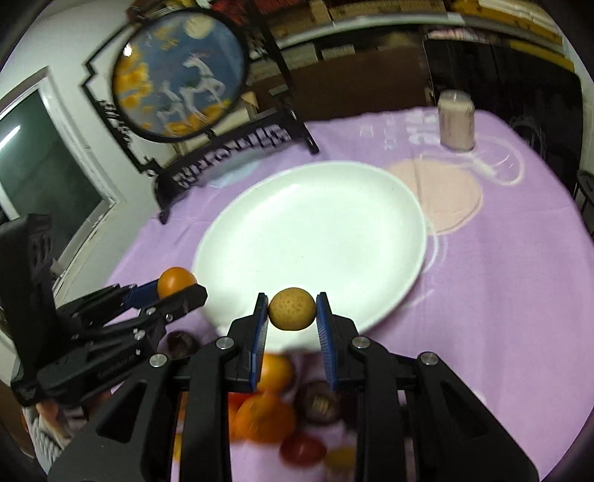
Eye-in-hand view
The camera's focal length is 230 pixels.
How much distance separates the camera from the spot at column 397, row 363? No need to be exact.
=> Around 7 cm.
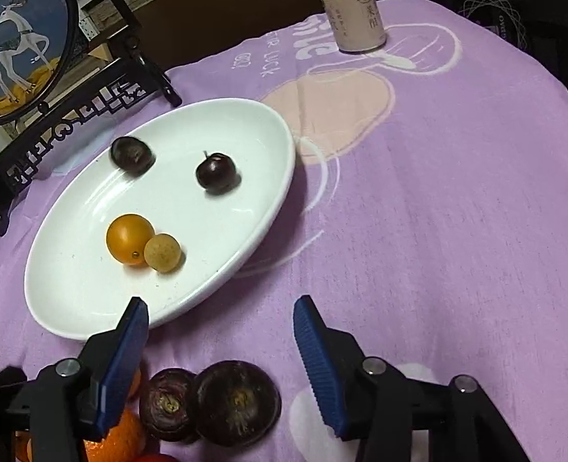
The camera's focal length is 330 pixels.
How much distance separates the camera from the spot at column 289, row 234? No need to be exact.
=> Around 21 cm.
